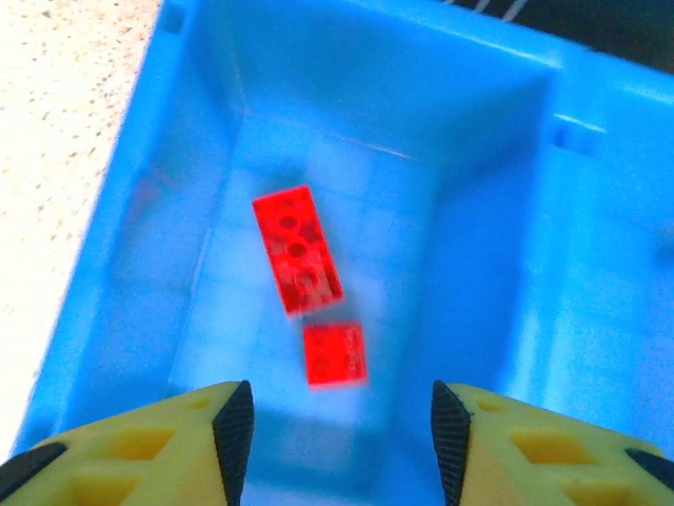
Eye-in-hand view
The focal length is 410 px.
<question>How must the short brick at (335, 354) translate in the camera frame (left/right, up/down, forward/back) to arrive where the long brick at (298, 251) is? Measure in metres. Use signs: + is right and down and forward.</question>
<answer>-0.019, -0.054, 0.001</answer>
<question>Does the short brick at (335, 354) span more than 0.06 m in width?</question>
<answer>nope</answer>
